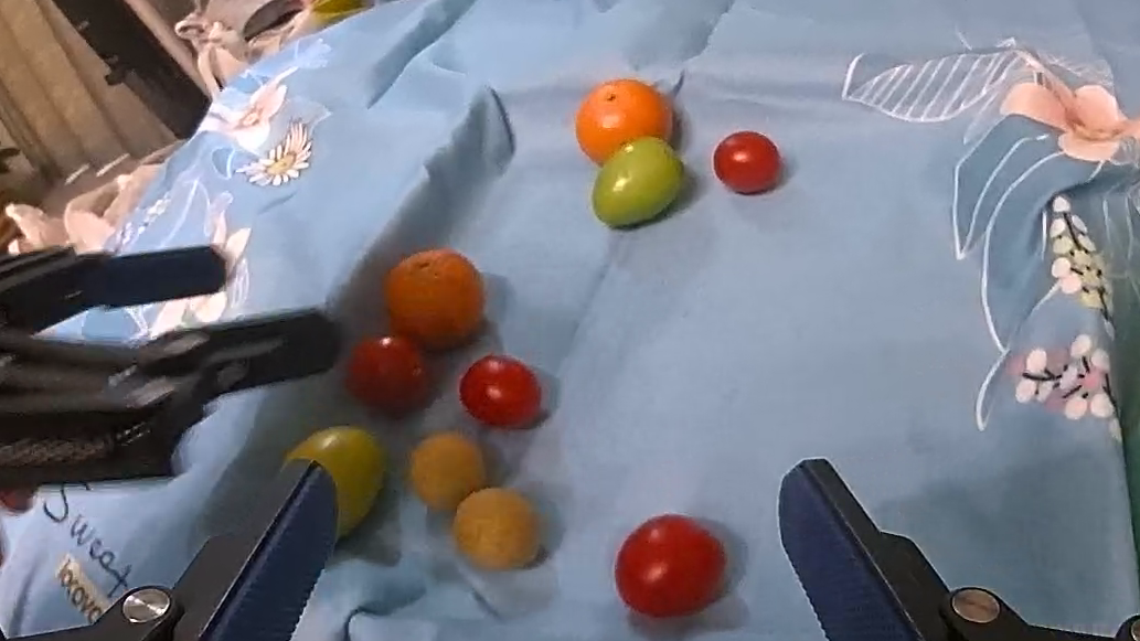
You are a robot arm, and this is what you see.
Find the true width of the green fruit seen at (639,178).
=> 0.043 m
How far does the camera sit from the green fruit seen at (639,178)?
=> 0.283 m
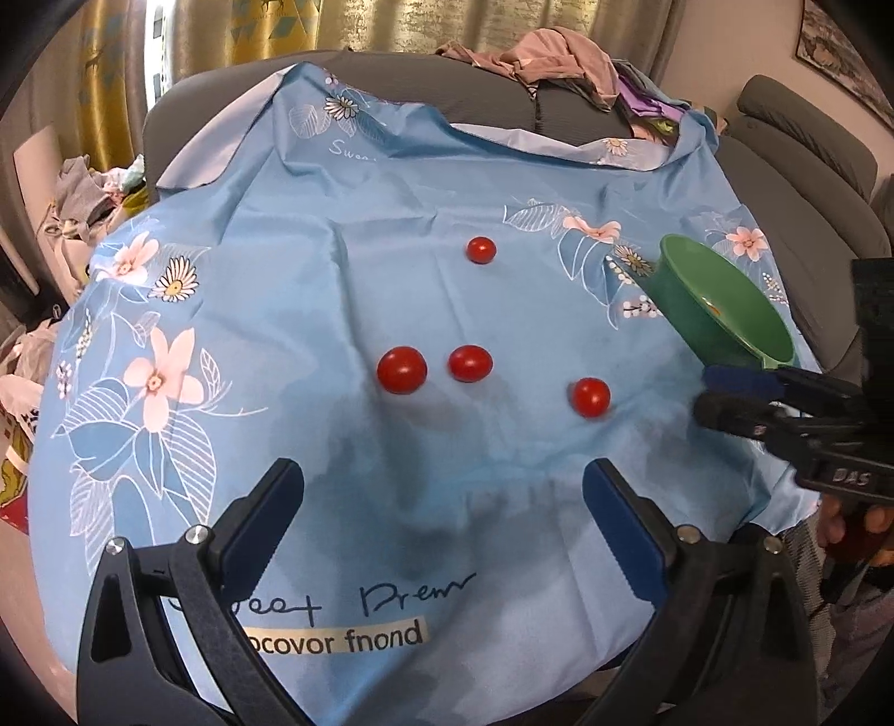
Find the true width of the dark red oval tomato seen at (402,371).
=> 0.032 m
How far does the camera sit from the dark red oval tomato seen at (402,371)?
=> 0.211 m
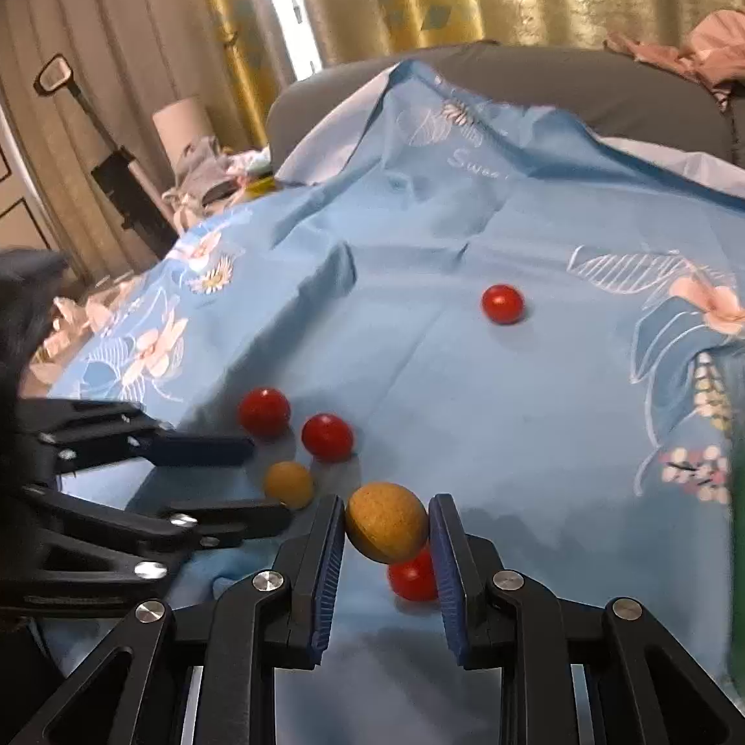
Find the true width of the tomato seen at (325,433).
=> 0.029 m
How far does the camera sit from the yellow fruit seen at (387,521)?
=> 0.110 m
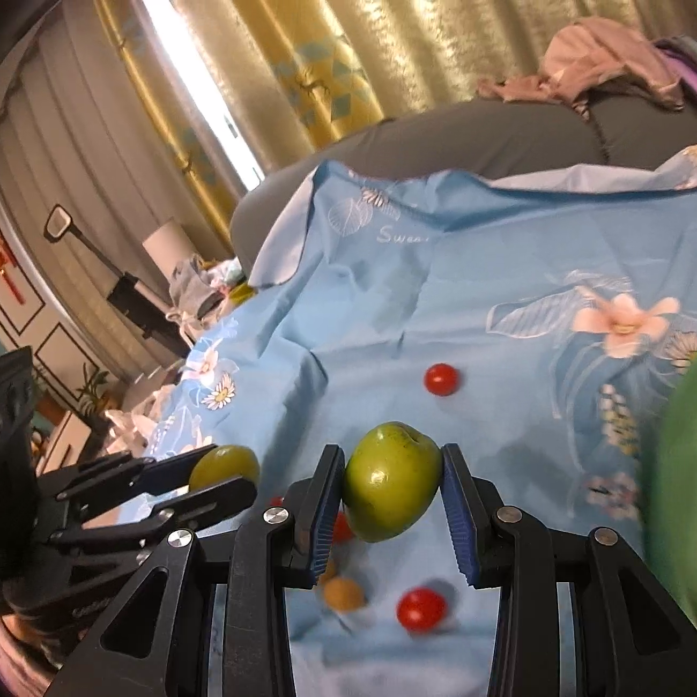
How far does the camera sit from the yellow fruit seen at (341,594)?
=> 0.173 m
